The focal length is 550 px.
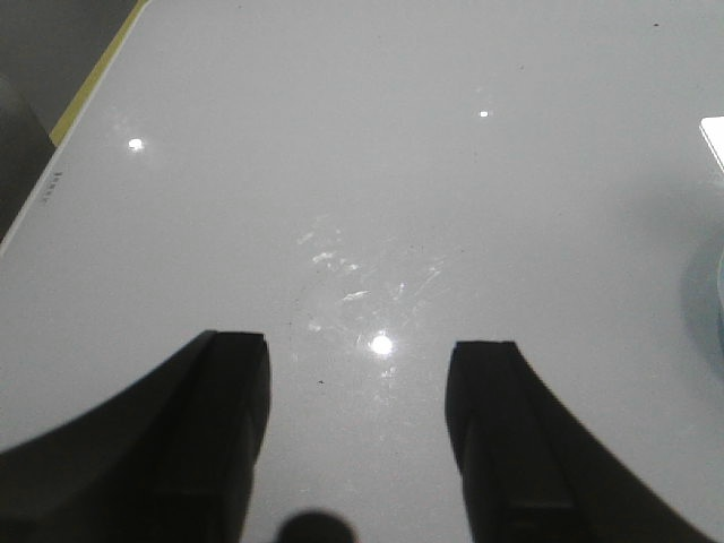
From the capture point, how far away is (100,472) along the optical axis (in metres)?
0.07

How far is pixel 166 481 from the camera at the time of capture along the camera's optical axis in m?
0.08

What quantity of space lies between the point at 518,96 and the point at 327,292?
0.29 metres

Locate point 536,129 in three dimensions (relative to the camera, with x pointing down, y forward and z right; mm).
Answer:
(-107, 512, 160)

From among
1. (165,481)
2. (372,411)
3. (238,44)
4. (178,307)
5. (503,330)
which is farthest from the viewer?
(238,44)

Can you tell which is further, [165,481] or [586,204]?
[586,204]

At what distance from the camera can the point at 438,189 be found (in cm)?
47.3

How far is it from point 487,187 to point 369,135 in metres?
0.13

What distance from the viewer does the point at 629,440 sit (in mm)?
322

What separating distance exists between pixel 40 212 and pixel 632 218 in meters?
0.51

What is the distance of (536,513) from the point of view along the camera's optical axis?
0.07m

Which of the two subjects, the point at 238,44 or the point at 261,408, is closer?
the point at 261,408

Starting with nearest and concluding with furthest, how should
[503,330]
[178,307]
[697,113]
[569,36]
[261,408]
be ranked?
[261,408], [503,330], [178,307], [697,113], [569,36]

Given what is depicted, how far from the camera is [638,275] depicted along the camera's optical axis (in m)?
0.40

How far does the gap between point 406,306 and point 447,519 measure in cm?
14.2

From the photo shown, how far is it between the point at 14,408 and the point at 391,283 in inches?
10.69

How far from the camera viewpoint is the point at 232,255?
1.467ft

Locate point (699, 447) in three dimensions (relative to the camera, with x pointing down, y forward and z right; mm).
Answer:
(114, 316, 190)

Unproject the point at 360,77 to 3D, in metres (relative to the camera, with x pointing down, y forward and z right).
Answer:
(-0.182, 0.598, -0.003)

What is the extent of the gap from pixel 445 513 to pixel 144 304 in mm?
261

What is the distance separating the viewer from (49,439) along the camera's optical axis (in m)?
0.07

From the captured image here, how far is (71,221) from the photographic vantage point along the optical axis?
0.49 m

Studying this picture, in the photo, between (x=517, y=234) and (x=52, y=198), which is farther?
(x=52, y=198)
